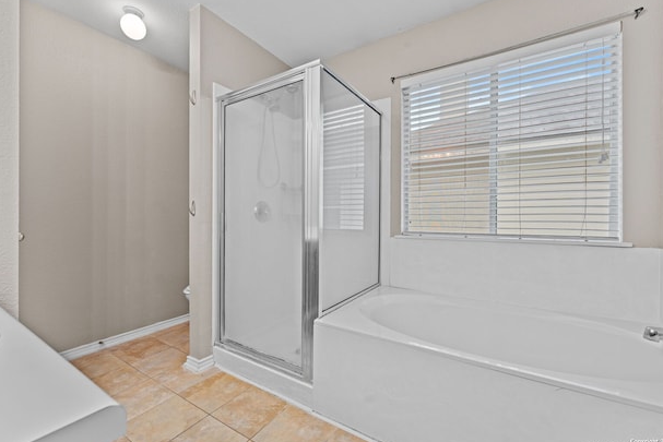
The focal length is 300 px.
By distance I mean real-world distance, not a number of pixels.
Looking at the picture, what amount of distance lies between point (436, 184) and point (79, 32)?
2778mm

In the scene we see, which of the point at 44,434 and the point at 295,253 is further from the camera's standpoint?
the point at 295,253

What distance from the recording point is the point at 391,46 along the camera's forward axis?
7.74 feet

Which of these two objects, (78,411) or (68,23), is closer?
(78,411)

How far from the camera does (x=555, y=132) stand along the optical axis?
182cm

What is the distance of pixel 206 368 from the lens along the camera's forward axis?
6.65 feet

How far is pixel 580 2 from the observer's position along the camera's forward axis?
1741 millimetres

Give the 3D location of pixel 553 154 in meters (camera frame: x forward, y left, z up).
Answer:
(1.82, -1.32, 0.40)

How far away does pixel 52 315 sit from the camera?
6.67 ft

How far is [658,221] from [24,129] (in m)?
3.70

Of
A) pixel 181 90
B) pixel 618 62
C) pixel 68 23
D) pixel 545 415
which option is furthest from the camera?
pixel 181 90

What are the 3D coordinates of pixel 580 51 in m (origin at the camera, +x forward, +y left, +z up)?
(1.75, -1.43, 0.97)

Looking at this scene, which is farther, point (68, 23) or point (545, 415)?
point (68, 23)

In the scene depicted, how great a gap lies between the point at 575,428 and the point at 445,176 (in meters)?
1.53

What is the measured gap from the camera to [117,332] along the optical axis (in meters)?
2.36

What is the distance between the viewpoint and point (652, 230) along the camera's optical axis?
162 centimetres

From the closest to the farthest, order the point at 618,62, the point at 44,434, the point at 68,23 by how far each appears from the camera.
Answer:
the point at 44,434
the point at 618,62
the point at 68,23

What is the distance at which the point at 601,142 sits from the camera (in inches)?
67.6

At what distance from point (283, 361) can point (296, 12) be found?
7.67ft

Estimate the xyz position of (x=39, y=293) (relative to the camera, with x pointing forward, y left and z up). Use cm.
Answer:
(197, 193, -48)

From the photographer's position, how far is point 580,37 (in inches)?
68.4

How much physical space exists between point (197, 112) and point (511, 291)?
2345 millimetres

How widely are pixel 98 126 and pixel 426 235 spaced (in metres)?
2.56
